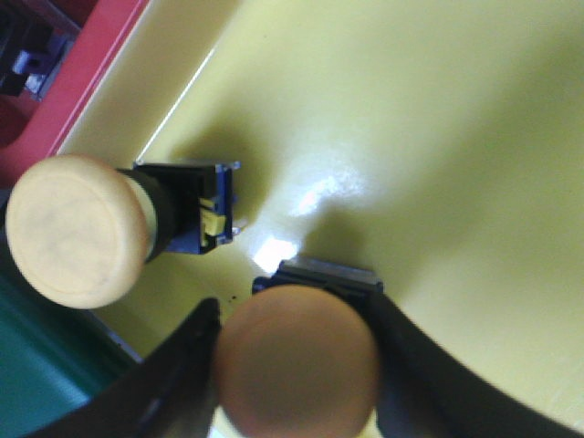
Say the depth of the spot at pixel (x=431, y=124). A rough figure will do. Don't use digits.
Answer:
Sixteen centimetres
Say whether the spot at pixel (x=62, y=424) sits closer to the lens than the spot at pixel (x=79, y=297) does.
Answer:
Yep
Camera-to-spot at pixel (x=320, y=265) range? A rough figure will do. Don't use digits.
Answer:
Seventeen centimetres
Quick check: how far is the spot at pixel (x=526, y=115) from the spot at pixel (x=267, y=20)? A rough figure will do. Don't use digits.
Answer:
Ten centimetres
With the spot at pixel (x=526, y=115) as zero, what's the depth of the spot at pixel (x=126, y=139)? A rough figure will do. Don't use digits.
Answer:
Three centimetres
Estimate the real-world distance between the spot at pixel (x=62, y=424) and the spot at pixel (x=320, y=265). A rough figure will do. Don't use digits.
Answer:
Eleven centimetres
Find the depth of the spot at pixel (x=267, y=20). A rough figure will do. Don't use digits.
Answer:
Seventeen centimetres
how far the spot at pixel (x=431, y=124) from the spot at pixel (x=79, y=297)
A rough figure will do. Don't use digits.
Answer:
Twelve centimetres
